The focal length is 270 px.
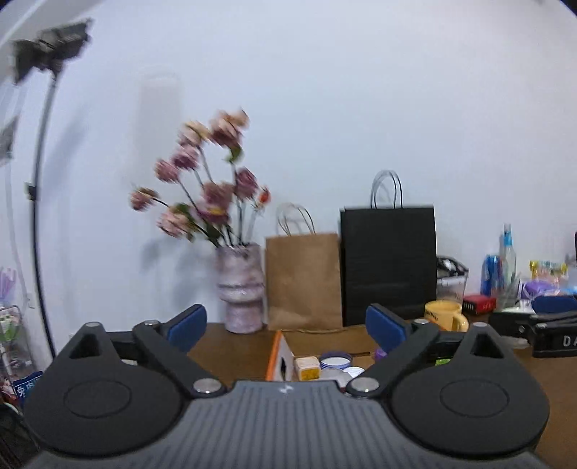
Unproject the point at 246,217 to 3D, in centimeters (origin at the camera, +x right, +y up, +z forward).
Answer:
(-12.1, 6.9, 79.0)

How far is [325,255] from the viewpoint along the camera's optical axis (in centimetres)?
71.2

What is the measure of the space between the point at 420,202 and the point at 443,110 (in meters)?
0.341

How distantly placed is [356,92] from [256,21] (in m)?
0.492

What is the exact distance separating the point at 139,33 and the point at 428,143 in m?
1.293

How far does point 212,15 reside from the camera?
0.779 meters

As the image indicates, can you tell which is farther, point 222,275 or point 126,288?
point 126,288

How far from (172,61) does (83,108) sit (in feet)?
1.634

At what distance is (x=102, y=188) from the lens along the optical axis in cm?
84.7

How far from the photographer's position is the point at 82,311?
882 mm

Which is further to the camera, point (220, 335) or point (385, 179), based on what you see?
point (385, 179)

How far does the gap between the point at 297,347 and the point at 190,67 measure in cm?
97.4

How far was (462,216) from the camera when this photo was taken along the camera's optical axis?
728 millimetres

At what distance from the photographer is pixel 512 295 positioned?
0.582 meters

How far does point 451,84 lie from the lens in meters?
0.705

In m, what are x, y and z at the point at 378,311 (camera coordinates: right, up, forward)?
(0.046, -0.036, 0.128)

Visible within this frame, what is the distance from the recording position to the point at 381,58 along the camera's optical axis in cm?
72.9

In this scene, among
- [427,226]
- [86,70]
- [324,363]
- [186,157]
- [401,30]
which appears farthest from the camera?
[86,70]

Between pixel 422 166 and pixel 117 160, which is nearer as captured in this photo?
pixel 422 166

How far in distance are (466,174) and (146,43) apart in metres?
1.349

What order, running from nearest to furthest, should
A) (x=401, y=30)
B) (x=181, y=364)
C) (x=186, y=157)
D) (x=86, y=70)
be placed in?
(x=181, y=364), (x=186, y=157), (x=401, y=30), (x=86, y=70)

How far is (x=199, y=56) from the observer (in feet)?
2.595

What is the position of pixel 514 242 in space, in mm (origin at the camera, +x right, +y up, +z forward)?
(805, -9, 705)
